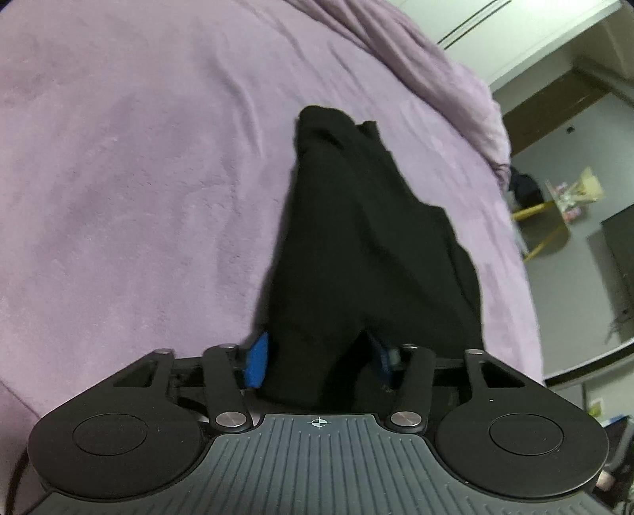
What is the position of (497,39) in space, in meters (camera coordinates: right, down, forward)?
(1.216, -1.487, 1.268)

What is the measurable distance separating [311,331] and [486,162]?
100.6cm

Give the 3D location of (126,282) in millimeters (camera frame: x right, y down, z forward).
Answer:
(-86, 10, 115)

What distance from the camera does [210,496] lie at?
38 mm

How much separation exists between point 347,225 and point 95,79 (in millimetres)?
218

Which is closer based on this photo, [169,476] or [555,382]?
[169,476]

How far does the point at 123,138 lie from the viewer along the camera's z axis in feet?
0.46

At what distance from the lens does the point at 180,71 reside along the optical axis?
0.651ft

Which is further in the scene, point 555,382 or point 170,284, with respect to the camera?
point 555,382

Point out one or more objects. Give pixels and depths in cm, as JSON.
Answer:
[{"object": "rumpled ridge", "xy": [416, 60], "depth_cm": 62.6}, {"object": "yellow-legged stool", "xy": [529, 212], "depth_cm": 165.4}, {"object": "purple bedspread", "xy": [139, 178], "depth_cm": 14.0}, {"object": "small black garment", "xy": [357, 238], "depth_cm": 18.2}]

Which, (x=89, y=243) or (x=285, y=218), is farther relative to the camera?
(x=285, y=218)

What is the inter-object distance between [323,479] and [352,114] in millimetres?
383

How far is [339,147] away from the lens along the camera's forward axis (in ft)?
0.76

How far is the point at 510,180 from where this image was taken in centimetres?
192.6

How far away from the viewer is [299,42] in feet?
1.26

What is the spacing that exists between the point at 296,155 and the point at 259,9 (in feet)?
1.31

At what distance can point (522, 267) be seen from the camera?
0.58 metres

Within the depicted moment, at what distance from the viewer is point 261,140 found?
217 mm
